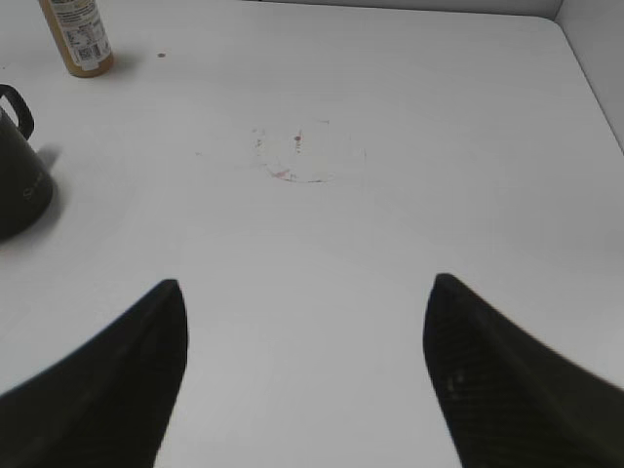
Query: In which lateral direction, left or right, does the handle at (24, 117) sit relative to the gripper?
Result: left
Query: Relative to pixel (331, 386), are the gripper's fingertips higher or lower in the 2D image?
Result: higher
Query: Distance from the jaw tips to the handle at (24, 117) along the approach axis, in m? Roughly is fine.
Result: 0.33 meters
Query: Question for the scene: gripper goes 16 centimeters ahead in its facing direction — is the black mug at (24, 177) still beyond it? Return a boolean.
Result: true
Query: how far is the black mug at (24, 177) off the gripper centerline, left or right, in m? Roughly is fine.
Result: left by 0.21 meters
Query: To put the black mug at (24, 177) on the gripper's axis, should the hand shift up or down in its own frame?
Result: down
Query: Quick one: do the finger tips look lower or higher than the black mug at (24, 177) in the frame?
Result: lower
